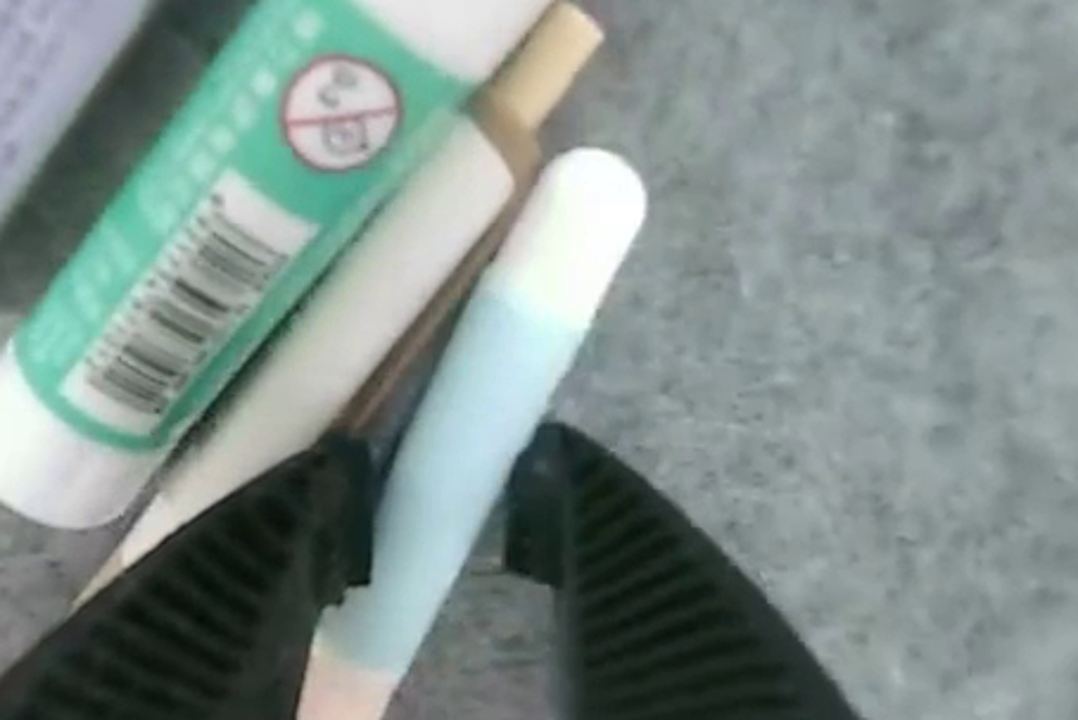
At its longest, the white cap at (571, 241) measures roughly 1.7 cm.
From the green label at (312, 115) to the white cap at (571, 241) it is 3.1 cm.
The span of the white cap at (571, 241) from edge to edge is 1.1 cm.
